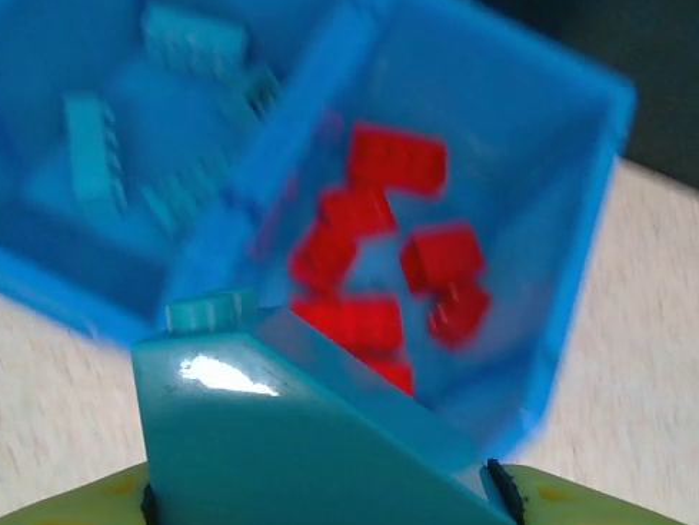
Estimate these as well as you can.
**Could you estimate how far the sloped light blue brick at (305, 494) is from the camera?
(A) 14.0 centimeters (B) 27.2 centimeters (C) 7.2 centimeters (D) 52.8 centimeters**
C

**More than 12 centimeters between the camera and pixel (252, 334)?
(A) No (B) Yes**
A

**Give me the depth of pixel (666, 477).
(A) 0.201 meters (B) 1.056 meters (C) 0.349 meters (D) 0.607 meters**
C

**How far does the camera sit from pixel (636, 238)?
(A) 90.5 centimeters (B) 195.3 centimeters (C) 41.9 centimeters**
C

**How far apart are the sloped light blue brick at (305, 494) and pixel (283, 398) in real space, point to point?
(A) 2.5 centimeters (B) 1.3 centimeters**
B

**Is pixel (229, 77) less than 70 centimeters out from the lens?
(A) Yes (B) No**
A

